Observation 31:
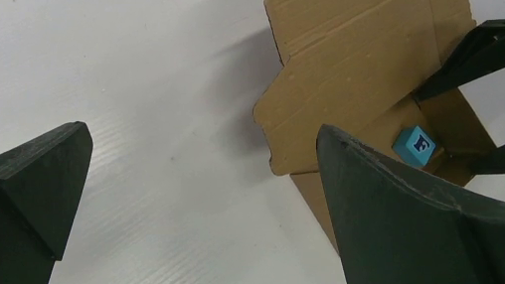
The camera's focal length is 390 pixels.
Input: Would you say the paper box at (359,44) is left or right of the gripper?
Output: Right.
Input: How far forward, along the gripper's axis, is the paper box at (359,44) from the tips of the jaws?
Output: Approximately 14.0 centimetres.
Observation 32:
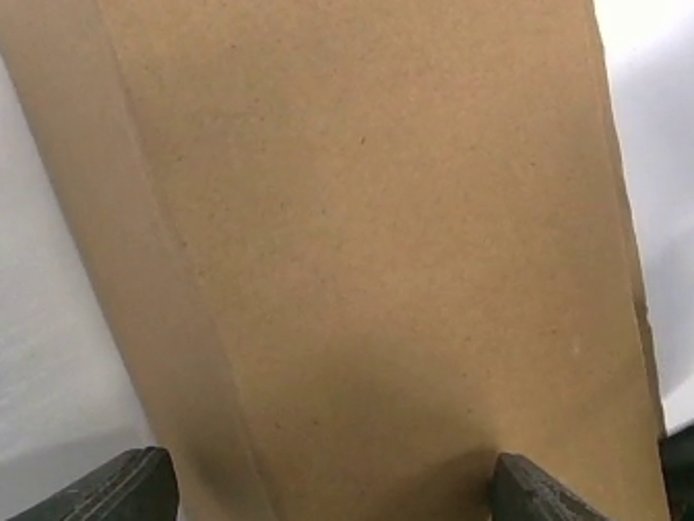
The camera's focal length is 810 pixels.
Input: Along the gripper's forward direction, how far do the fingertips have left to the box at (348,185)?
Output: Approximately 2.2 centimetres.
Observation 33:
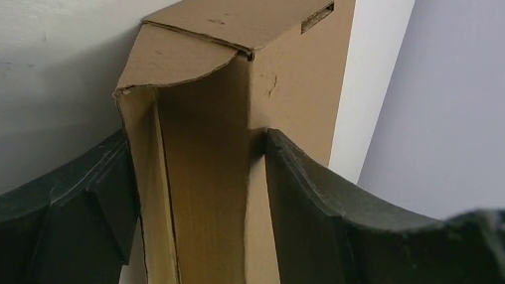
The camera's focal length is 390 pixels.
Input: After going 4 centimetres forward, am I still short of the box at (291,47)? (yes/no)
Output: No.
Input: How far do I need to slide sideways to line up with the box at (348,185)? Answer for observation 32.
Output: 0.4 centimetres right.
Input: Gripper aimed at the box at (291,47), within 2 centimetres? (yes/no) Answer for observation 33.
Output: No.
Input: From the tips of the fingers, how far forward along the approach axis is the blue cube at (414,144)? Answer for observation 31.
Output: Approximately 11.3 centimetres.
